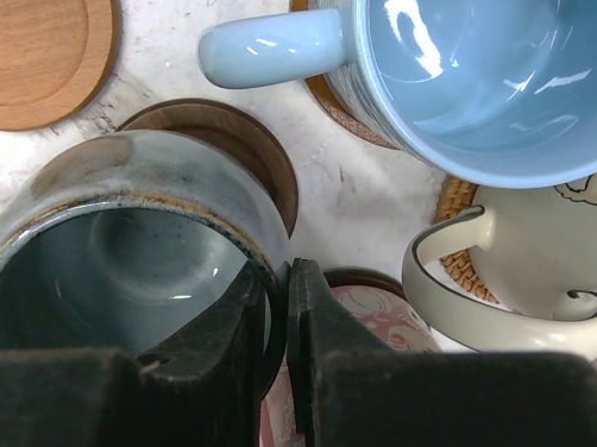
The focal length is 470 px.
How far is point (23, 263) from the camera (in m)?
0.132
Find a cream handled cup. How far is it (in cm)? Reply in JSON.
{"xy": [585, 243], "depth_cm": 15.0}
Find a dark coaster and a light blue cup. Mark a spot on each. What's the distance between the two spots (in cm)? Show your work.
Dark coaster: at (234, 142), depth ≈ 19.7 cm
Light blue cup: at (514, 29), depth ≈ 18.1 cm
Gap across the image ≈ 11.9 cm
Depth gap = 19.7 - 18.1 = 1.6 cm
Distance = √(gap across the image² + depth gap²) = √(11.9² + 1.6²) = 12.0 cm
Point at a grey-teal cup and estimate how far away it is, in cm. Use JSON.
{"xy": [110, 266], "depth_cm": 17.6}
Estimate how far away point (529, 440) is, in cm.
3.1
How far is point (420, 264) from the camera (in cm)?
15.4
